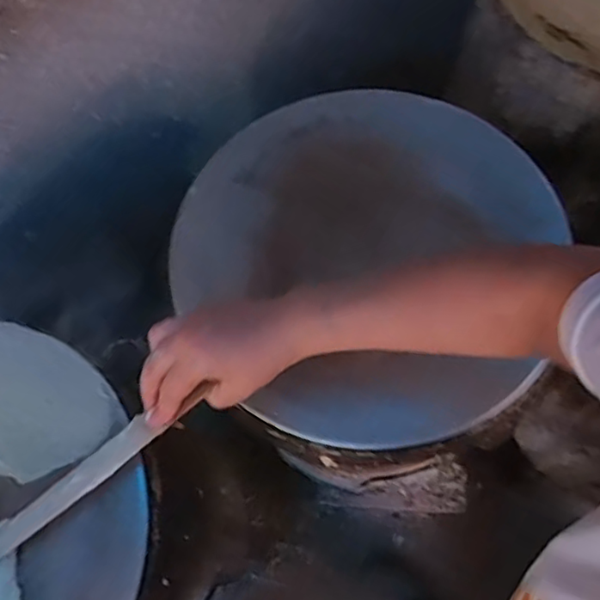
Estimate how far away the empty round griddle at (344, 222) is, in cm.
58.1
